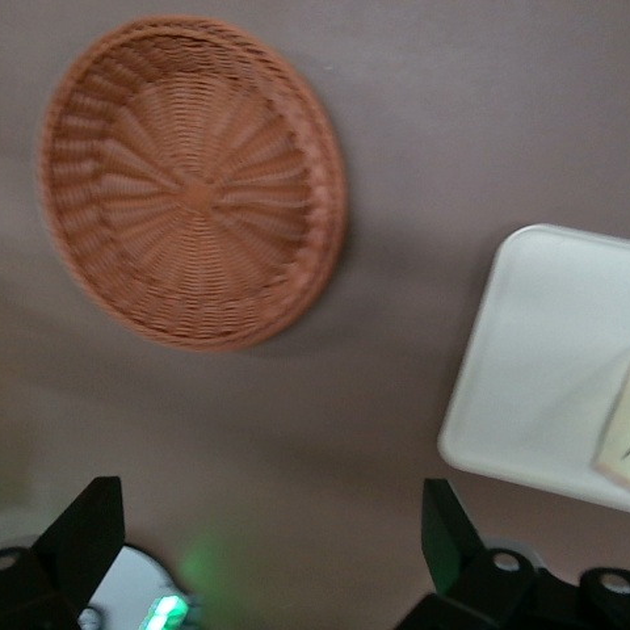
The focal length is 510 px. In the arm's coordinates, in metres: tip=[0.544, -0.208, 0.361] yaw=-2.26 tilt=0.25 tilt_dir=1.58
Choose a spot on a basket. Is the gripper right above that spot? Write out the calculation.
Basket: at (193, 187)
Spot straight below the gripper: (369, 260)
Offset right in the picture ≈ -0.170 m
Offset up in the picture ≈ 0.069 m
Picture right, in the arm's axes = (cos(yaw), sin(yaw)) = (cos(-2.26), sin(-2.26)) = (-0.636, -0.772)
Picture up, in the arm's axes = (-sin(yaw), cos(yaw)) = (0.772, -0.636)
Move = offset right × picture right + offset up × picture up = -0.170 × (-0.636, -0.772) + 0.069 × (0.772, -0.636) = (0.161, 0.087) m
Goal = tip + move = (0.544, -0.208) + (0.161, 0.087) = (0.705, -0.121) m
Length of the move = √(0.161² + 0.087²) = 0.183 m
Lined up (within 0.02 m)? 0.183 ≥ 0.02, so no
